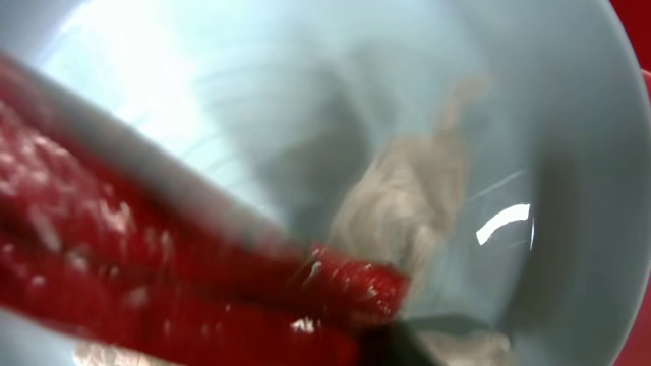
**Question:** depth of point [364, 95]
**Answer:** about 8.6 centimetres

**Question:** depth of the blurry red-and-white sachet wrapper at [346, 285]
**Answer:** about 8.9 centimetres

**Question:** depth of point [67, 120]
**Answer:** about 8.3 centimetres

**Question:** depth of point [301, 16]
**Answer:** about 7.9 centimetres

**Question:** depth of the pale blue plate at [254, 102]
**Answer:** about 8.6 centimetres

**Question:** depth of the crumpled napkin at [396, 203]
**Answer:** about 9.3 centimetres

